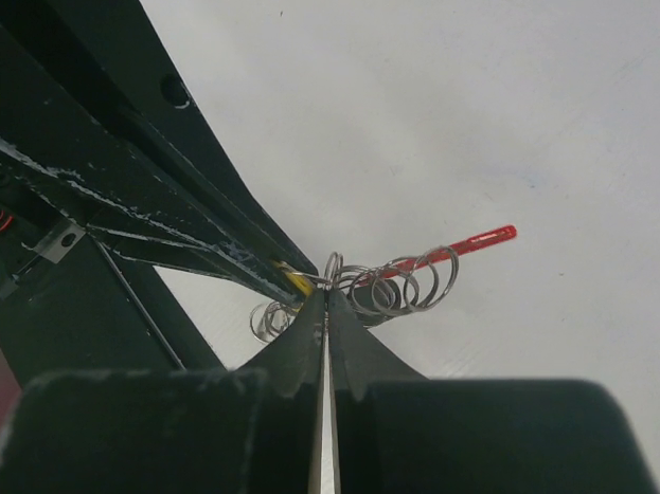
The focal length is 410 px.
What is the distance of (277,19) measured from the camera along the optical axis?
0.445 meters

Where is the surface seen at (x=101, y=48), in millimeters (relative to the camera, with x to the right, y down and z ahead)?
(-54, -47, 98)

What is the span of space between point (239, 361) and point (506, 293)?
22.9 cm

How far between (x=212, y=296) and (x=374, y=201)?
0.170 meters

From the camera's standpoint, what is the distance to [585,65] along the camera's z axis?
14.41 inches

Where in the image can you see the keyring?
(398,289)

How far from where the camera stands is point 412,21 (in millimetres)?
412

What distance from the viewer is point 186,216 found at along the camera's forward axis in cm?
12.0

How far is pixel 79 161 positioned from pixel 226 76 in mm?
376

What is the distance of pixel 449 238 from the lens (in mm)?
348

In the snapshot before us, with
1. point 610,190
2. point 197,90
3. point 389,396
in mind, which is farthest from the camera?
point 197,90

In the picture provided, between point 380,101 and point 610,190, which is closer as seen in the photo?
point 610,190

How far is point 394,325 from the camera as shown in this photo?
0.338m

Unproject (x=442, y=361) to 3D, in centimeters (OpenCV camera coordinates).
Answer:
(8.8, 9.0, 32.4)

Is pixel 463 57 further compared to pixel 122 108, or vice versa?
pixel 463 57

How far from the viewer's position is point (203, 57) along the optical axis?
450 millimetres

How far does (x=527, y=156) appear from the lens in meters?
0.354

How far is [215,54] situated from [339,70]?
142mm
